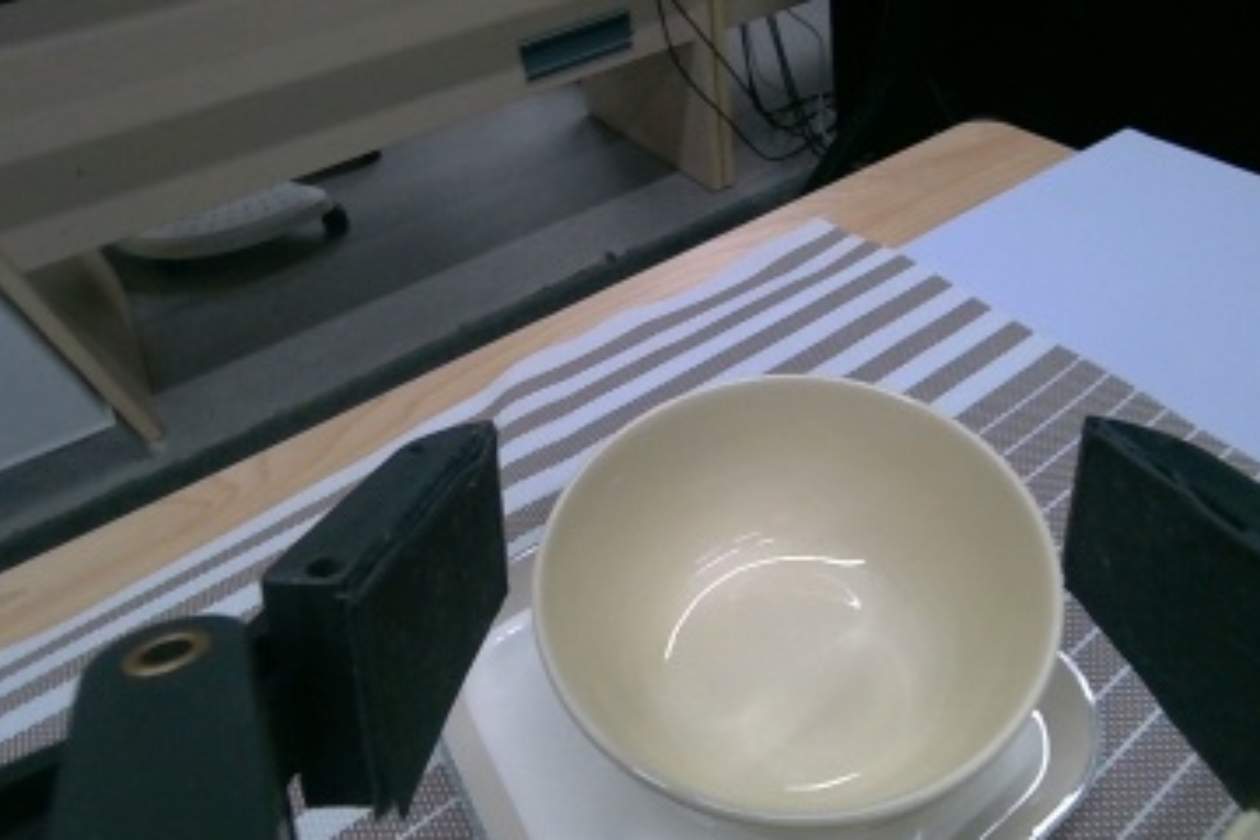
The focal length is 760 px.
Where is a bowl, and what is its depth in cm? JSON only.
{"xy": [796, 586], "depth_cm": 24.8}
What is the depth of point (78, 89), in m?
0.948
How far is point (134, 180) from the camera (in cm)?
103.8
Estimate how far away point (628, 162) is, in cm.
177.0
